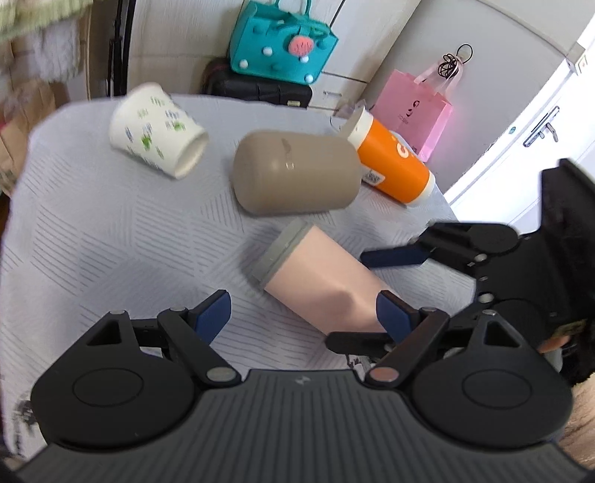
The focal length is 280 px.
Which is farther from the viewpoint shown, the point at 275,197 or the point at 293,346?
the point at 275,197

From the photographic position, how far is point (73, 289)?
0.152 m

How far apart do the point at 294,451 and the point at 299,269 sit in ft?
0.472

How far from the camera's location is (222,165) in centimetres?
27.7

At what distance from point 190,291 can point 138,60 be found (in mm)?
880

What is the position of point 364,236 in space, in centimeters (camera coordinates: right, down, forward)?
(7.1, 0.7, 30.2)

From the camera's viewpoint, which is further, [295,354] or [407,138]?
[407,138]

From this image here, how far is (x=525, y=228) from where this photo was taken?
1361mm

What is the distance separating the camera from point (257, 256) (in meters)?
0.236

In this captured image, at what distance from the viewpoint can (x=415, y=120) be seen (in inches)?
35.64

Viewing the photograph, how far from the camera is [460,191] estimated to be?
925mm

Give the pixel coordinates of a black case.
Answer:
[257,89]

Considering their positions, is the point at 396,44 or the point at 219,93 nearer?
the point at 219,93

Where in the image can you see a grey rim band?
[282, 251]

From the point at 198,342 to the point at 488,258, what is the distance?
0.186 m

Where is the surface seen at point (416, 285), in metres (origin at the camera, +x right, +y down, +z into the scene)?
(0.133, 0.063, 0.295)

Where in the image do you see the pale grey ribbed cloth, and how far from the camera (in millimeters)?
(112, 238), 188 millimeters

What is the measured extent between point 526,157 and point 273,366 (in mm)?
1176

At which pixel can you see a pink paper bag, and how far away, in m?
(413, 112), 0.909 m

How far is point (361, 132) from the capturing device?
299mm

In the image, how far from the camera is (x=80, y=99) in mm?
719
